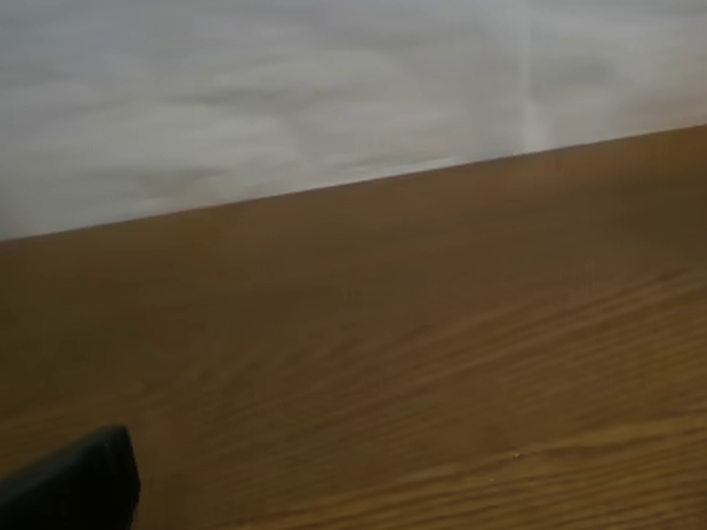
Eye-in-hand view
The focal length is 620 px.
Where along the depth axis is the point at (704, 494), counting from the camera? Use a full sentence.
The range from the camera to the point at (704, 494) is 0.274 m.
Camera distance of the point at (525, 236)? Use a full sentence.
The picture puts the point at (525, 236) at a depth of 0.502 m.
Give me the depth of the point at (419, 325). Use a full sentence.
The estimated depth of the point at (419, 325) from the camera is 0.420 m.
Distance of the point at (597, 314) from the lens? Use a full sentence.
Measured from the camera, the point at (597, 314) is 0.400 m away.
